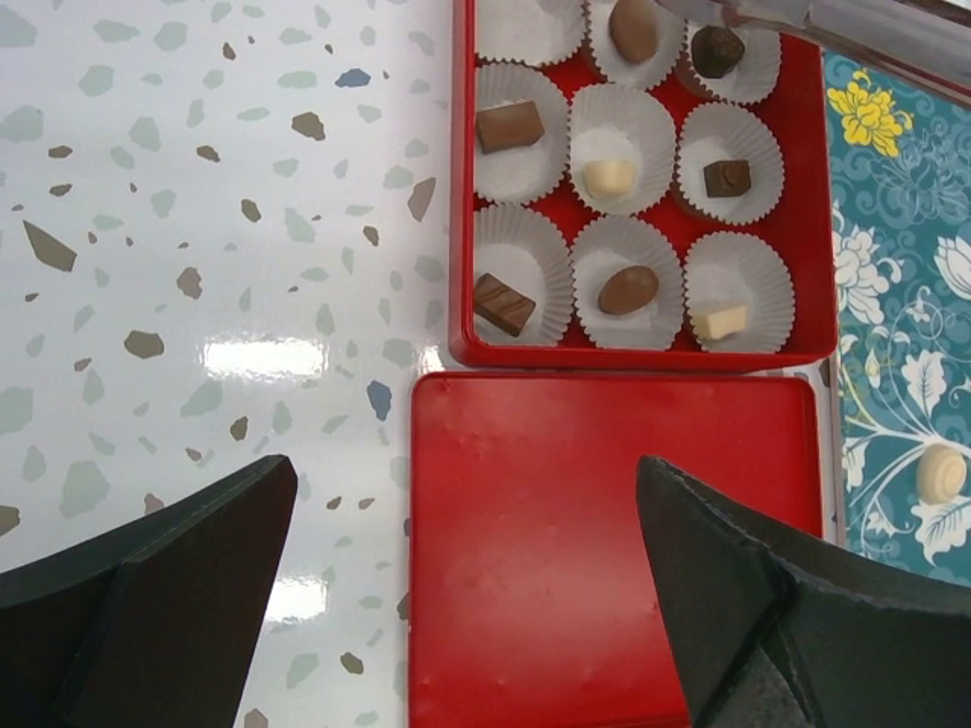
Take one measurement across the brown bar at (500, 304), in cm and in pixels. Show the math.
Real size ~ 2.1 cm
Edge pixels: (490, 321), (510, 289)
Apparent size = sqrt((510 - 490)**2 + (321 - 289)**2) = 38 px
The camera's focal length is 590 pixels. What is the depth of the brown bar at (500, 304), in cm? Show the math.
Distance from the camera = focal length * real size / apparent size = 590 * 2.1 / 38 = 32.6 cm
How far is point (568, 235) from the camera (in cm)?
34.6
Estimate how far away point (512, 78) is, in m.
0.333
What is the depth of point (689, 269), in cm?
35.1
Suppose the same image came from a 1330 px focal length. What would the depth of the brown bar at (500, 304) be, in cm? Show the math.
Distance from the camera = focal length * real size / apparent size = 1330 * 2.1 / 38 = 73.5 cm
